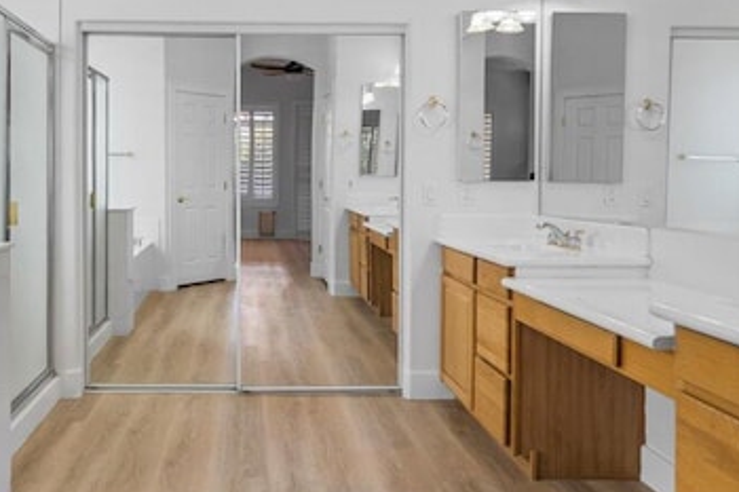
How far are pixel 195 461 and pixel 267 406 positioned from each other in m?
0.70

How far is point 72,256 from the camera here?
10.4 feet

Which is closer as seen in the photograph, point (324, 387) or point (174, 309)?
point (324, 387)

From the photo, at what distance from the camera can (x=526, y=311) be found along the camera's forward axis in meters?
2.59

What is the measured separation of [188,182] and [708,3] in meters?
4.00

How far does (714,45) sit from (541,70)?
1261 millimetres

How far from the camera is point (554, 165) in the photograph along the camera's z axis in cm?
343

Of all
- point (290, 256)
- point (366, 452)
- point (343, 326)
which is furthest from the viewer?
point (290, 256)

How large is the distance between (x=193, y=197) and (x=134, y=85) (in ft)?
3.59

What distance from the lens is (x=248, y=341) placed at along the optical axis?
4.24 metres

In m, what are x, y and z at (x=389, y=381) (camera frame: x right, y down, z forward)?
(0.08, 0.77, 3.77)

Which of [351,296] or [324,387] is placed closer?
[324,387]

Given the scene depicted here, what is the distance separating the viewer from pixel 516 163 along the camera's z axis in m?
3.57

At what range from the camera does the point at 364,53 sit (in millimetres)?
4925

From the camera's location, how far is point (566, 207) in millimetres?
3375

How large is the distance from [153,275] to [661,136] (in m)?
3.96

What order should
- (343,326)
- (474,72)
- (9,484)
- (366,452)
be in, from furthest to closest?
(343,326) > (474,72) > (366,452) > (9,484)

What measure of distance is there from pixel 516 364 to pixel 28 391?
7.33 ft

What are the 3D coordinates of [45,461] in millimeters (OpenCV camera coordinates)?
(-1372, 911, 2521)

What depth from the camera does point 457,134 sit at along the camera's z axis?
3.51 meters

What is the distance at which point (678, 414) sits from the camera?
1700 mm

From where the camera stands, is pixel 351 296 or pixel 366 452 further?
pixel 351 296

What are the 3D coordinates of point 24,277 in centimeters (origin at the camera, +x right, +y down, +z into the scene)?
(-165, 16, 276)
